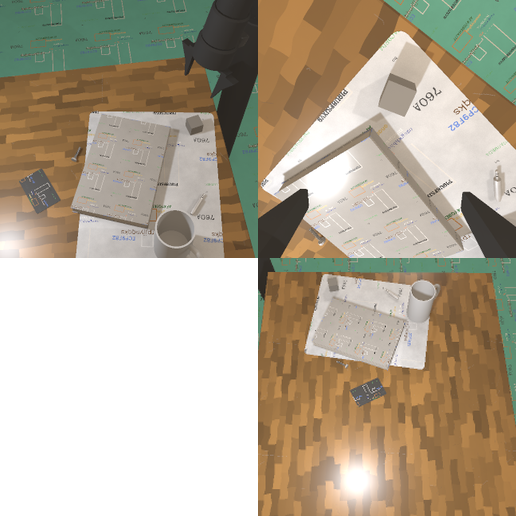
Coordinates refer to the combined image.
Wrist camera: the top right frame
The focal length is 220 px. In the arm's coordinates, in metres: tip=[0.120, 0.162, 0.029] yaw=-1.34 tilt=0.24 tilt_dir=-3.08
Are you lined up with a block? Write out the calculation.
Block: at (397, 95)
Where the gripper would land: (392, 100)
Error right in the image ≈ 0.004 m
Error up in the image ≈ 0.005 m
Image right, in the arm's axes = (cos(yaw), sin(yaw)) = (cos(-1.34), sin(-1.34)) = (0.229, -0.973)
Image up, in the arm's axes = (-sin(yaw), cos(yaw)) = (0.973, 0.229)
Move = error right · image right + error up · image up = 0.004 · (0.229, -0.973) + 0.005 · (0.973, 0.229) = (0.006, -0.003) m
Goal = tip + move = (0.120, 0.162) + (0.006, -0.003) = (0.126, 0.159) m
Distance to move = √(0.006² + (-0.003)²) = 0.007 m
Lined up (within 0.02 m)? 0.007 < 0.02, so yes
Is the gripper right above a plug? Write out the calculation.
Plug: at (497, 186)
Where the gripper would land: (392, 100)
Error right in the image ≈ 0.135 m
Error up in the image ≈ -0.117 m
Image right, in the arm's axes = (cos(yaw), sin(yaw)) = (cos(-1.34), sin(-1.34)) = (0.229, -0.973)
Image up, in the arm's axes = (-sin(yaw), cos(yaw)) = (0.973, 0.229)
Move = error right · image right + error up · image up = 0.135 · (0.229, -0.973) + (-0.117) · (0.973, 0.229) = (-0.083, -0.158) m
Goal = tip + move = (0.120, 0.162) + (-0.083, -0.158) = (0.037, 0.004) m
Distance to move = √((-0.083)² + (-0.158)²) = 0.178 m
Lined up (within 0.02 m)? 0.178 ≥ 0.02, so no
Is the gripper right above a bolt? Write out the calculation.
Bolt: at (317, 236)
Where the gripper would land: (392, 100)
Error right in the image ≈ -0.109 m
Error up in the image ≈ -0.232 m
Image right, in the arm's axes = (cos(yaw), sin(yaw)) = (cos(-1.34), sin(-1.34)) = (0.229, -0.973)
Image up, in the arm's axes = (-sin(yaw), cos(yaw)) = (0.973, 0.229)
Move = error right · image right + error up · image up = -0.109 · (0.229, -0.973) + (-0.232) · (0.973, 0.229) = (-0.251, 0.053) m
Goal = tip + move = (0.120, 0.162) + (-0.251, 0.053) = (-0.131, 0.215) m
Distance to move = √((-0.251)² + 0.053²) = 0.257 m
Lined up (within 0.02 m)? 0.257 ≥ 0.02, so no
